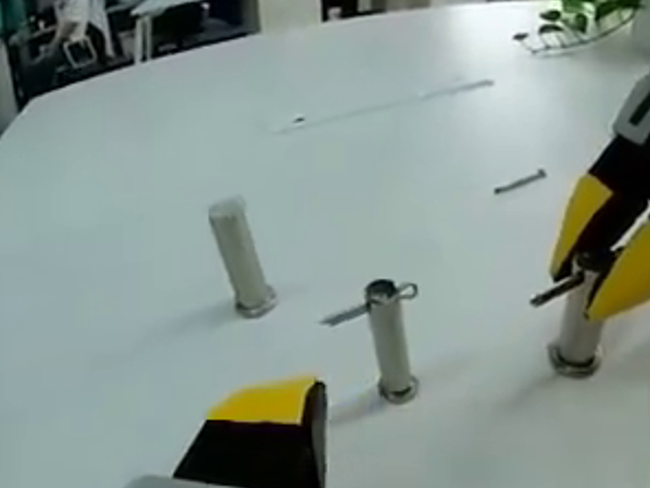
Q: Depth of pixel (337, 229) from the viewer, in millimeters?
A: The depth is 323 mm.
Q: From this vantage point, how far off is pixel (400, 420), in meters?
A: It's 0.196 m away.
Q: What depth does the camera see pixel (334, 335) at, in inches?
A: 9.7 in or so.
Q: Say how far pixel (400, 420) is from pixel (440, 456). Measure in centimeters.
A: Around 2.5 cm.
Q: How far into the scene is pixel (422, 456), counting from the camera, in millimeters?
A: I'd say 179 mm.
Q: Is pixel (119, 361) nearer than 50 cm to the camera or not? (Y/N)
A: Y
